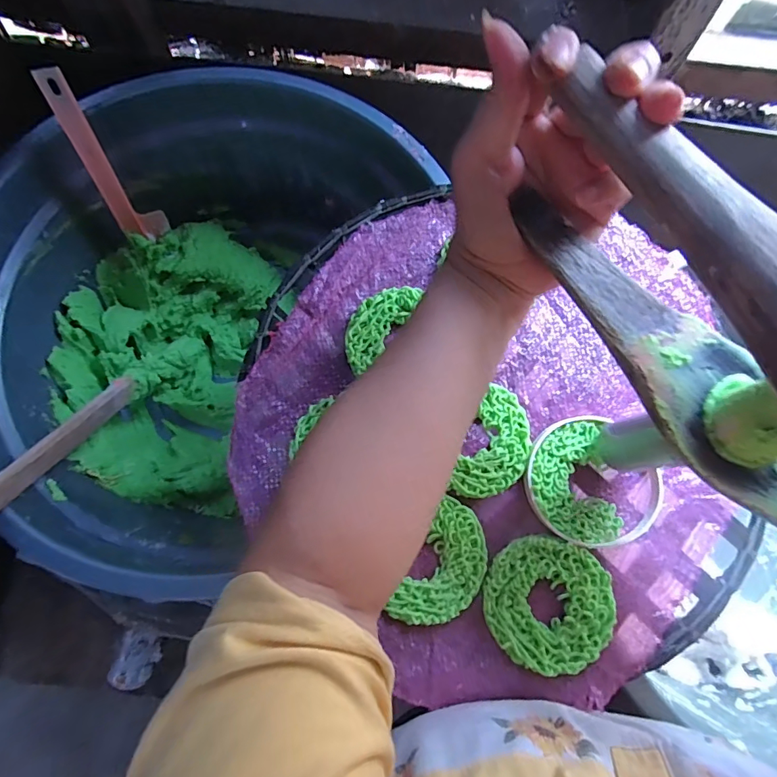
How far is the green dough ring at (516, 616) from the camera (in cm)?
27.8
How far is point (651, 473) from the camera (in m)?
0.29
